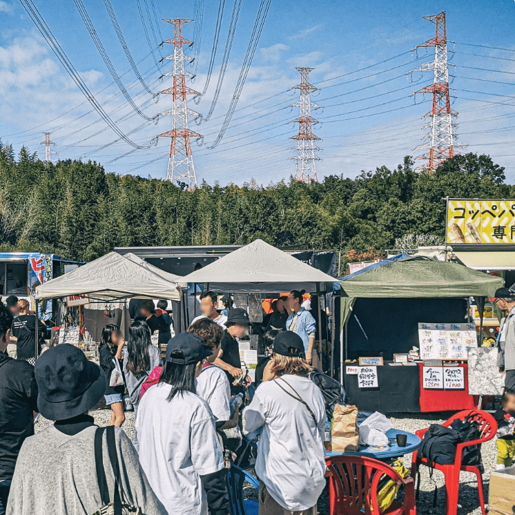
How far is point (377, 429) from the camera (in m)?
4.336
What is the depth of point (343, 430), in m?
4.059
